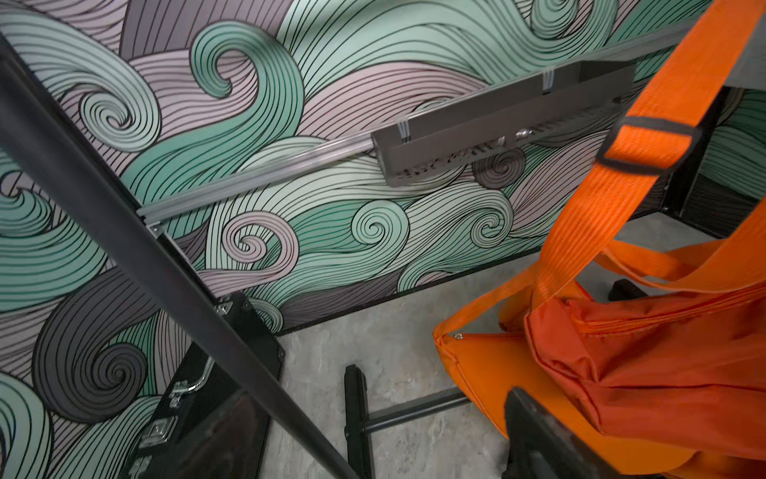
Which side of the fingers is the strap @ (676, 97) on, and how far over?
17.3 centimetres right.
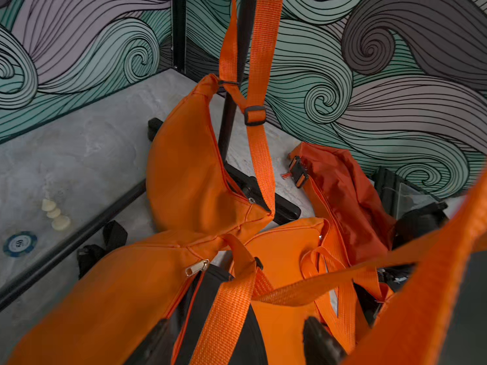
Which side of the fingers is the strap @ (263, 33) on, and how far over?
2.6 centimetres right.
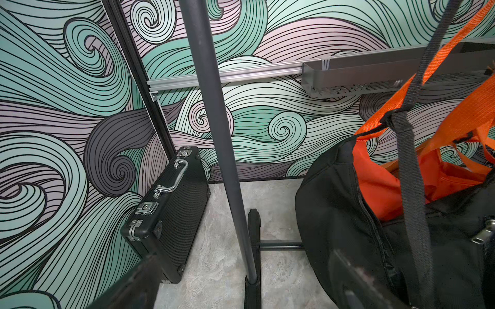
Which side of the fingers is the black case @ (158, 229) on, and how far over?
17.3 centimetres left.
